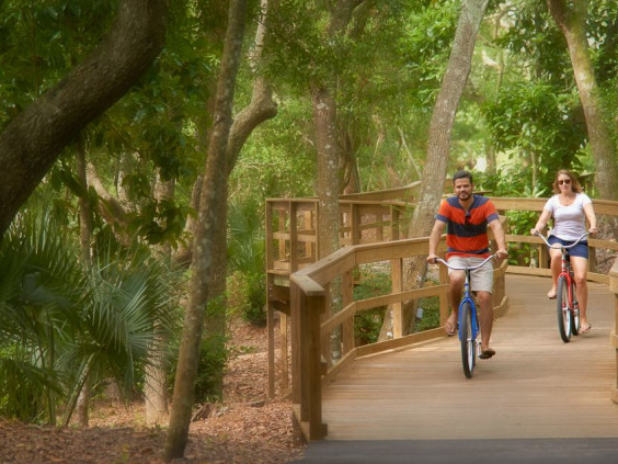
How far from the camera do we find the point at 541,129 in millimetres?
43955

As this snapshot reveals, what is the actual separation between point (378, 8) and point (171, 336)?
68.8ft

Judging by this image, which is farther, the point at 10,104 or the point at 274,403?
the point at 274,403

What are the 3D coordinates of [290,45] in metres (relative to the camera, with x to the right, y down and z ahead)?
(-0.24, -2.49, 29.86)

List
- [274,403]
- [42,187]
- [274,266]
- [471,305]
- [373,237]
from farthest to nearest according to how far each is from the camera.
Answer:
[373,237], [274,266], [274,403], [42,187], [471,305]

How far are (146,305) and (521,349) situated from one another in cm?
582

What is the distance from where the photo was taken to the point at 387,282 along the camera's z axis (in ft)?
137

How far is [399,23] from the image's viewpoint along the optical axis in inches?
1666

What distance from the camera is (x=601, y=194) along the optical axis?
3984 centimetres

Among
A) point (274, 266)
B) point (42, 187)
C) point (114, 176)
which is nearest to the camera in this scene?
point (42, 187)

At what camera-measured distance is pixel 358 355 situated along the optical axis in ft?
73.3

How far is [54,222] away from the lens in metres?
18.1

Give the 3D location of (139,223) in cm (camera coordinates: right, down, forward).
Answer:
(-160, -8, 2104)

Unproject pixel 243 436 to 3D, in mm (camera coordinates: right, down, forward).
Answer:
(-578, 1808, 19816)

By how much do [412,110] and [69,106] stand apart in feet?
148

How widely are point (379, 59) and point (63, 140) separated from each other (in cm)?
2786

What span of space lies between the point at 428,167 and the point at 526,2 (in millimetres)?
16529

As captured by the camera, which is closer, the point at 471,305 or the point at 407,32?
the point at 471,305

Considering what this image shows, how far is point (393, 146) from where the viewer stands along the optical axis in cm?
7815

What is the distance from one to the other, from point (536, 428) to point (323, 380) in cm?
325

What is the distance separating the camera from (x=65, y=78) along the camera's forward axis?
1633cm

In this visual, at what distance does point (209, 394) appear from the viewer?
36283mm

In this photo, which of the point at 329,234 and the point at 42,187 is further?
the point at 329,234
